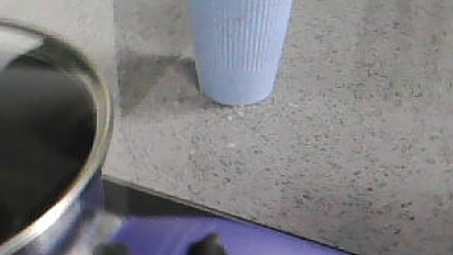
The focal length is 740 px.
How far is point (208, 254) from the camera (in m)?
0.103
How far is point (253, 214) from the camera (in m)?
0.461
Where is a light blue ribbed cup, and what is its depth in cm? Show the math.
Pixel: (247, 38)
Endpoints: (191, 18), (288, 18)
Size in pixels = 288 − 191 = 97 px
Real size ≈ 6.8 cm
Distance = focal length × real size ÷ size in pixels = 740 × 6.8 ÷ 97 = 51.9 cm
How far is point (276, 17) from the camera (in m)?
0.500
